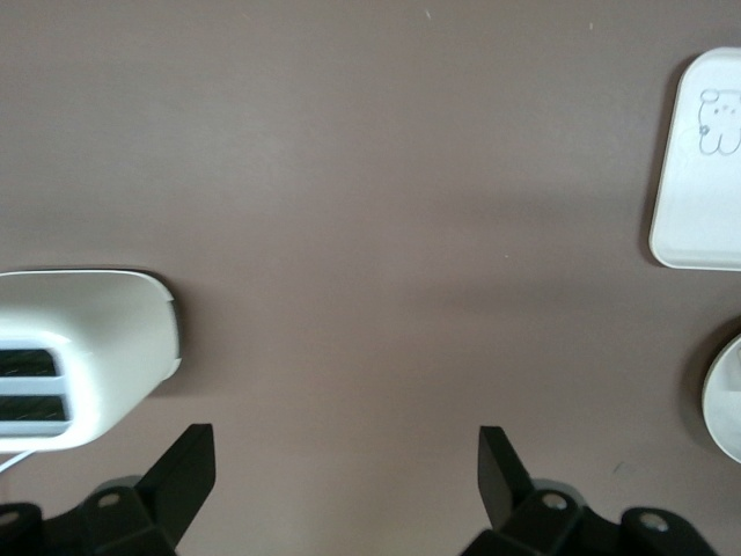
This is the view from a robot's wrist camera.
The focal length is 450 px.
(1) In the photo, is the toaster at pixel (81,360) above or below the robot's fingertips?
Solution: above
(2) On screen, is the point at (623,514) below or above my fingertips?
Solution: below
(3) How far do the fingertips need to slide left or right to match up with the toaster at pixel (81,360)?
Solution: left 22.7 cm
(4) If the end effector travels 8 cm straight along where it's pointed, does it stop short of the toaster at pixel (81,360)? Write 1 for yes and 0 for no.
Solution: 1
